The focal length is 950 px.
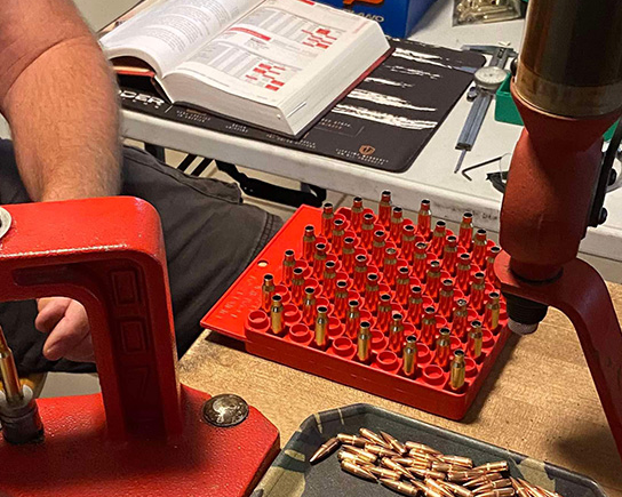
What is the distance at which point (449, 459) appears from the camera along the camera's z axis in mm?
717

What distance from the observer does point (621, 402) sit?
0.73 m

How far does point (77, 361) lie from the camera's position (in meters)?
0.98

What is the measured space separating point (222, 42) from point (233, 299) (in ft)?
1.89

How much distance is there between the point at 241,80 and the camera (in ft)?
4.14

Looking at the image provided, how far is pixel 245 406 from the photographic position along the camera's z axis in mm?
760

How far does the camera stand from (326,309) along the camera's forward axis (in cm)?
82

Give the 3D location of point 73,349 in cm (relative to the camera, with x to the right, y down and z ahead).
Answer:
(-22, 9, 88)

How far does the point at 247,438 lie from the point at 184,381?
105mm

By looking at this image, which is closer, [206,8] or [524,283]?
[524,283]

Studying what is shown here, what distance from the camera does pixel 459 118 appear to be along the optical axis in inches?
49.7

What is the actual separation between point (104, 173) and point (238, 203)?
22cm

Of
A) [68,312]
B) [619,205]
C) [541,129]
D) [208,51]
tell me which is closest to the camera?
[541,129]

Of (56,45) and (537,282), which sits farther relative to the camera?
(56,45)

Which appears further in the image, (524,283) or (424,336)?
(424,336)

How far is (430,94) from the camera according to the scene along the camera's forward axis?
4.26 feet

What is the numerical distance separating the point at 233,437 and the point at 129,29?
0.81m

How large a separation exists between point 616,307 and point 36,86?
0.73 meters

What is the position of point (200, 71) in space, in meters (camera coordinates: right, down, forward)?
(-0.15, -0.24, 1.26)

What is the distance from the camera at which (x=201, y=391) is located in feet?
2.60

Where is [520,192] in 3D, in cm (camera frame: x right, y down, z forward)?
(13, -4, 62)

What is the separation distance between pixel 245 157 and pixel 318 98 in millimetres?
130

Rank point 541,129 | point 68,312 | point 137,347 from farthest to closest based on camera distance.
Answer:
point 68,312
point 137,347
point 541,129
